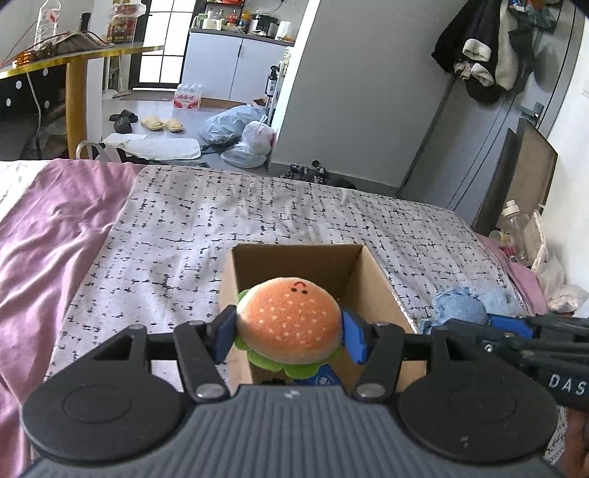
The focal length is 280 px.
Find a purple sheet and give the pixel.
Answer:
(48, 235)

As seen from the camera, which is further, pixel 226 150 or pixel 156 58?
pixel 156 58

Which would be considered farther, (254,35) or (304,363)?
(254,35)

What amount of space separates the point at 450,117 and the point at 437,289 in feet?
4.678

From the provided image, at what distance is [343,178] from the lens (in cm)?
169.5

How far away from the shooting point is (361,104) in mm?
1385

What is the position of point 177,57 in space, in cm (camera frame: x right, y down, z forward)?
(-122.5, -202.6, 225.4)

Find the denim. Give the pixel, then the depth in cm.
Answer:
[457, 309], 16.2 cm

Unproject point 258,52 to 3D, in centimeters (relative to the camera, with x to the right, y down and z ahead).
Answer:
(-29.9, -176.1, 203.1)

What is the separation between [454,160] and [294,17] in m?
2.145

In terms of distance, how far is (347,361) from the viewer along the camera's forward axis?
29.7cm

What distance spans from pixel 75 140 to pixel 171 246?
2.252 ft

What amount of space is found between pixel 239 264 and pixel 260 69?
2504 millimetres

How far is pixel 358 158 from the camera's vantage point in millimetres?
1639

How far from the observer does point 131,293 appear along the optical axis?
302mm

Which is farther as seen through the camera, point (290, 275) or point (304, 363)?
point (290, 275)

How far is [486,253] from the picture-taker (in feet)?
1.988

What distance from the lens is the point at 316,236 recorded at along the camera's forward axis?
1.623ft

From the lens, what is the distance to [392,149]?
161.7 centimetres

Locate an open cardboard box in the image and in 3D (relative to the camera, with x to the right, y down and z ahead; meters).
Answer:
(295, 254), at (0.004, 0.009, 0.299)

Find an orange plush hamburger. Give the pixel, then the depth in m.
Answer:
(289, 324), 0.128 m
